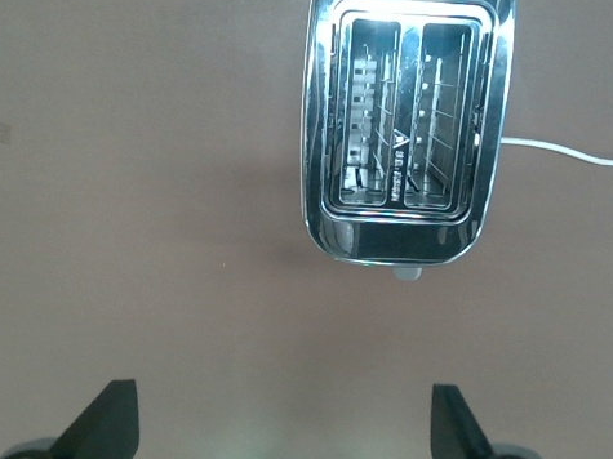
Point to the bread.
Not visible.

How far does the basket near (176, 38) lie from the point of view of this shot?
Not found.

Point (600, 16) is how far from the camera?
Roughly 509 millimeters.

Find the toaster and give the pixel.
(407, 154)

depth from camera for point (213, 373)
Roughly 665 millimeters.

